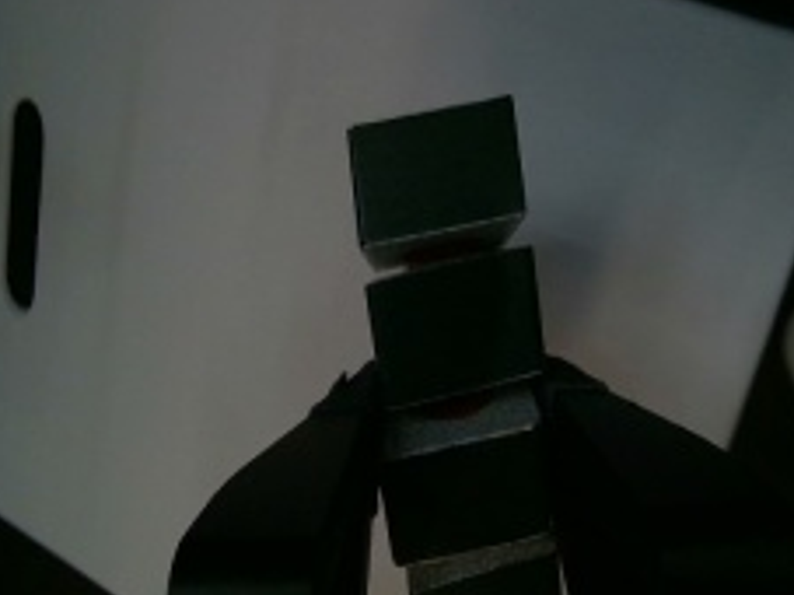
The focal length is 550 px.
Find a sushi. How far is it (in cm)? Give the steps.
Pixel: (442, 204)
Edge pixels: (354, 200), (519, 167)
Size in the image = √((519 - 354)² + (200 - 167)²) = 168 px
True size ≈ 3.4 cm
Depth = focal length · true size / size in the image = 550 · 3.4 / 168 = 11.1 cm
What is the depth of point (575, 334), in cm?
21.0
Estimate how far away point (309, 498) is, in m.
0.082
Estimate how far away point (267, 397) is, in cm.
25.6
